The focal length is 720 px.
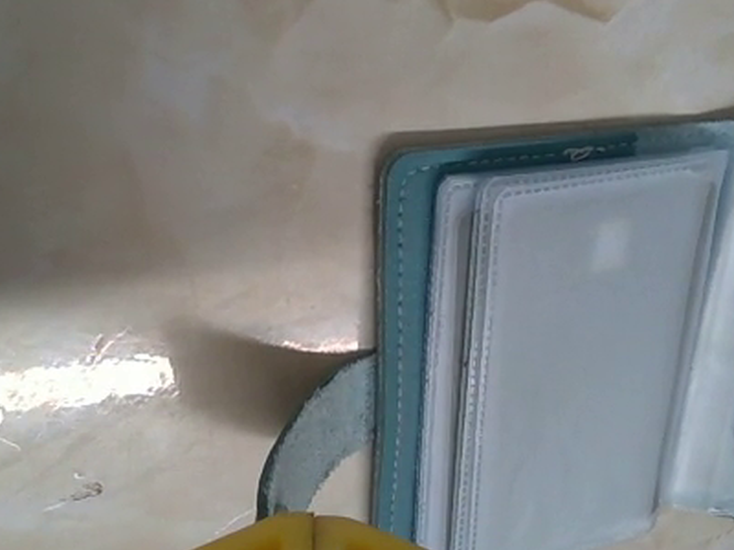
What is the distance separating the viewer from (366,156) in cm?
13.2

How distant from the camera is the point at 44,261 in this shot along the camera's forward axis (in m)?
0.114

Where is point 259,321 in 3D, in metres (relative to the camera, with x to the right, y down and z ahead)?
(-0.020, 0.009, 0.134)

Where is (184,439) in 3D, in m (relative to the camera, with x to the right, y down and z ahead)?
(-0.035, 0.032, 0.136)

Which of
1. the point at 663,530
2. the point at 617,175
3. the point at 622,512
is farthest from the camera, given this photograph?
the point at 663,530

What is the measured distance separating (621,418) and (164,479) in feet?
0.330

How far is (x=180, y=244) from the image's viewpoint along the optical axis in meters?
0.123

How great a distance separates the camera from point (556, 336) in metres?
0.149

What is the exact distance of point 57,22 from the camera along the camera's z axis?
0.104 m

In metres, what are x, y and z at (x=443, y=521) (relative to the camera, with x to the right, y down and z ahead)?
(0.017, 0.054, 0.159)

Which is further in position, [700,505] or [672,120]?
[700,505]

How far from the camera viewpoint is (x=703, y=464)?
0.616 ft

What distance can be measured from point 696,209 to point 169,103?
108 millimetres

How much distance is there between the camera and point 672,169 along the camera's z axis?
5.82 inches

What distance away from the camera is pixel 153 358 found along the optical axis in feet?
0.420

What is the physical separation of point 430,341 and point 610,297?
1.56 inches

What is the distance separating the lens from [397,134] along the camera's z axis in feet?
0.437

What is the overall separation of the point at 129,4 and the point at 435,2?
5.3 cm

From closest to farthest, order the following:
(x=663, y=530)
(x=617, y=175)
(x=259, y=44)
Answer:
(x=259, y=44)
(x=617, y=175)
(x=663, y=530)

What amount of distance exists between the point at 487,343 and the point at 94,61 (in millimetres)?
87

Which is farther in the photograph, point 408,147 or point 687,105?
point 687,105

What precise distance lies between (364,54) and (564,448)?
9.5 cm

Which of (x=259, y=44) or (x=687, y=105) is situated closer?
(x=259, y=44)
